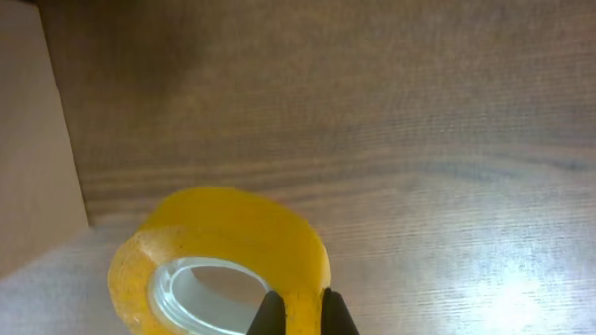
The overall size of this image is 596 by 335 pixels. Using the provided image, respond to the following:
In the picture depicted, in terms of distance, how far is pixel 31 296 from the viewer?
0.259m

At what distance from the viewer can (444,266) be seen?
226 mm

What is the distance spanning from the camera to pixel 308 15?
0.201 meters

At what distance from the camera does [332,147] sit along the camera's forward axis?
21.6 cm

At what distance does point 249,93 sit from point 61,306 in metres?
0.201

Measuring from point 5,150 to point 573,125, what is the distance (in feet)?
0.971

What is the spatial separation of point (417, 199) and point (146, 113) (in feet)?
0.552

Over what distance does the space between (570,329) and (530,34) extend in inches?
7.19

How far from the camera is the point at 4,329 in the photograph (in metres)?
0.268

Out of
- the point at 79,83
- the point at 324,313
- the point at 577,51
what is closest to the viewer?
the point at 324,313

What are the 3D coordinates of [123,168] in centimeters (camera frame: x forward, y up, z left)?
(23.1, 0.0, 10.8)

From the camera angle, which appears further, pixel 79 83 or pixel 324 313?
pixel 79 83

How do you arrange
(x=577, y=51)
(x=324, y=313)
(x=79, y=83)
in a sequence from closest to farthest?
(x=324, y=313), (x=577, y=51), (x=79, y=83)

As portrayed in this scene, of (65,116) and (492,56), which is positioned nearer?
(492,56)

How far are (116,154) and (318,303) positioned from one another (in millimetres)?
187

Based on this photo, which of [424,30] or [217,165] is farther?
[217,165]

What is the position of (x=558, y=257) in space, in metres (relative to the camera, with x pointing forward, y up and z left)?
(0.218, -0.054, -0.157)

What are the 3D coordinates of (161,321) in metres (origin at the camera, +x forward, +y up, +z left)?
(0.113, -0.047, 0.042)

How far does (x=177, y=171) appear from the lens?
22.8 cm

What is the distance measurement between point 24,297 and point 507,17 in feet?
1.152

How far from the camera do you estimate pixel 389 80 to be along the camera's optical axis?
0.204 metres

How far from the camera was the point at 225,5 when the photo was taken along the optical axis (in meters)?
0.204

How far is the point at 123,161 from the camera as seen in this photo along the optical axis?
0.754ft
